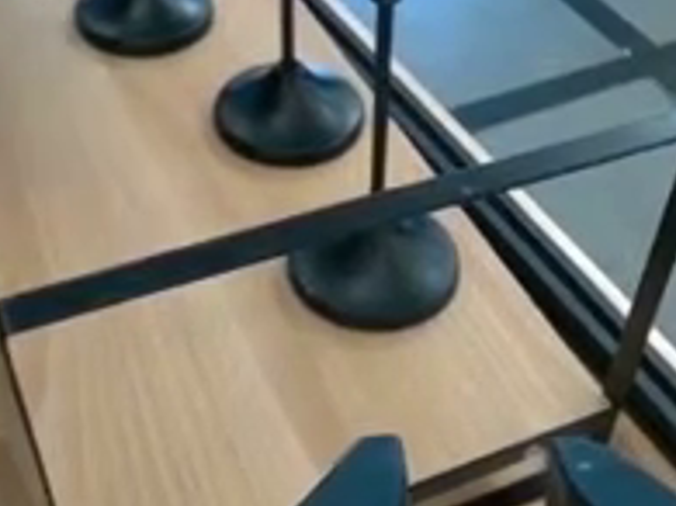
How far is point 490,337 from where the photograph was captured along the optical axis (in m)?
0.428

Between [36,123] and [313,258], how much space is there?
15.7 cm

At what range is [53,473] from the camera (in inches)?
14.87

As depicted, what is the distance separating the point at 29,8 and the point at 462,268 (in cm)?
27.2

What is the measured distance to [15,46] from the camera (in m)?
0.556

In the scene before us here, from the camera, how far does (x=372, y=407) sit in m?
0.403

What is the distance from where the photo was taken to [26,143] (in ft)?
1.651

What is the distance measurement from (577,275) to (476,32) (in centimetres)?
165.7

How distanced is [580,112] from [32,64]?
58.41 inches

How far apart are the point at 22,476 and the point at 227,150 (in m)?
0.166

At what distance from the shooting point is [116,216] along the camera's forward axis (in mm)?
472

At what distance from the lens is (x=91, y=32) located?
56.0cm

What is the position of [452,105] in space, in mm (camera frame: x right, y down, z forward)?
(197, -249, 1922)

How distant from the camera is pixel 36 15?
574 mm

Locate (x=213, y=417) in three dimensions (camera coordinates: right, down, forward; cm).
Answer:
(-4.4, 5.9, 39.9)

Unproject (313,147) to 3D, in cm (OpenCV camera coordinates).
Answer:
(-1.0, -4.6, 50.1)

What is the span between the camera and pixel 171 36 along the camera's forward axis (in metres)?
0.558

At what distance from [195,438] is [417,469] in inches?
3.07
